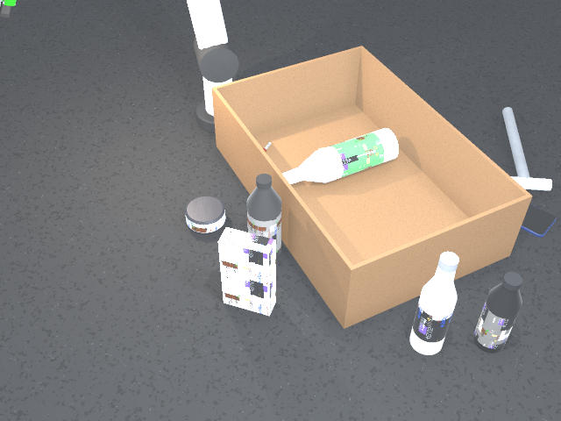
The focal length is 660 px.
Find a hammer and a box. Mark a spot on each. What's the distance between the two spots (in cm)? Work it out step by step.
Hammer: at (521, 158), depth ≈ 154.0 cm
Box: at (248, 270), depth ≈ 117.2 cm
Difference in the image plane ≈ 66.1 cm
Depth difference = 154.0 - 117.2 = 36.8 cm
Straight-line distance = sqrt(difference in the image plane^2 + depth difference^2) = sqrt(66.1^2 + 36.8^2) = 75.7 cm
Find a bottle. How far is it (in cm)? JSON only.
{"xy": [499, 314], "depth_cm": 111.5}
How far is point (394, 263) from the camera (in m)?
1.161
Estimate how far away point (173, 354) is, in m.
1.186
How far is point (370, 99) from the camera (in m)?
1.648
